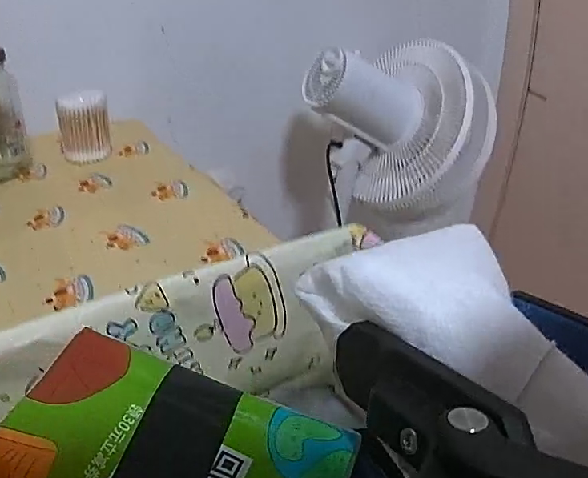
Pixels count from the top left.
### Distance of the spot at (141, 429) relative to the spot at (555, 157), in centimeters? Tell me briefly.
The spot at (555, 157) and the spot at (141, 429) sit about 116.6 centimeters from each other.

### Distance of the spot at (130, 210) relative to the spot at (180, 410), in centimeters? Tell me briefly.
The spot at (180, 410) and the spot at (130, 210) sit about 35.4 centimeters from each other.

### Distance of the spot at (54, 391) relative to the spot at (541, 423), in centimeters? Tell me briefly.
The spot at (541, 423) and the spot at (54, 391) sit about 10.5 centimeters from each other.

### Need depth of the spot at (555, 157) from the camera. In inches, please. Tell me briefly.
Seen from the camera, the spot at (555, 157) lies at a depth of 40.5 inches.

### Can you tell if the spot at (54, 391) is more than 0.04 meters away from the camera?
Yes.

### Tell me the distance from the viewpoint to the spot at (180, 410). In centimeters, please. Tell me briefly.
The spot at (180, 410) has a depth from the camera of 9.8 centimeters.

